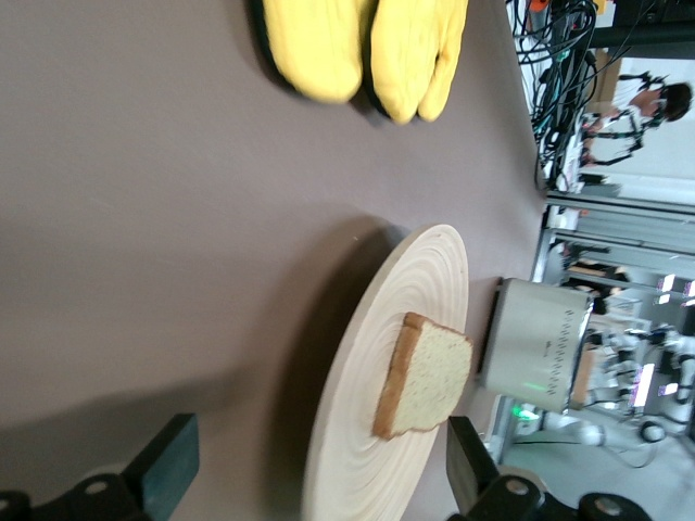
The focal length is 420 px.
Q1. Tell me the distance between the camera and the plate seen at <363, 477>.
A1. I'd estimate 34.7 cm.

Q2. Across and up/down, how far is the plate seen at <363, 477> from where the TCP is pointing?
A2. The offset is 2.0 cm right and 12.9 cm down.

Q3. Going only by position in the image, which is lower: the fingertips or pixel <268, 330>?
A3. The fingertips are lower in the image.

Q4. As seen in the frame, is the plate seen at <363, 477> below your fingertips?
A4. Yes.

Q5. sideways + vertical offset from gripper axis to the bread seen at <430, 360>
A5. The in-plane displacement from the gripper axis to the bread seen at <430, 360> amounts to 8.3 cm right and 4.5 cm down.

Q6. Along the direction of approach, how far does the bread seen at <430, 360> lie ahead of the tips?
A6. 22.0 cm from the fingertips.

